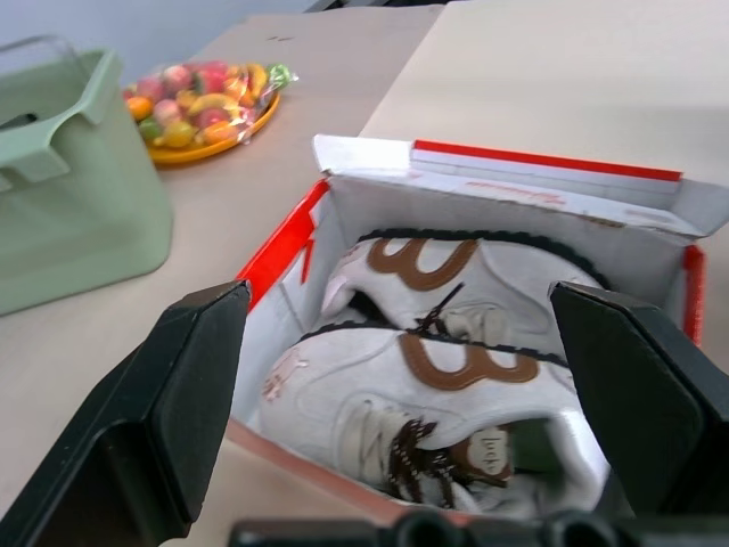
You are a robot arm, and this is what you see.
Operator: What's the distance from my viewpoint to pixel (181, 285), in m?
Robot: 0.339
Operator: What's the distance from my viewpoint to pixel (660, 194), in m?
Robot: 0.204
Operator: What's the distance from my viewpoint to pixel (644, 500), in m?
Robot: 0.069
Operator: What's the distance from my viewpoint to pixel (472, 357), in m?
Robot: 0.168
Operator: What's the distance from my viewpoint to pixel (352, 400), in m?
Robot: 0.168
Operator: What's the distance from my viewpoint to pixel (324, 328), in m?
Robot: 0.196
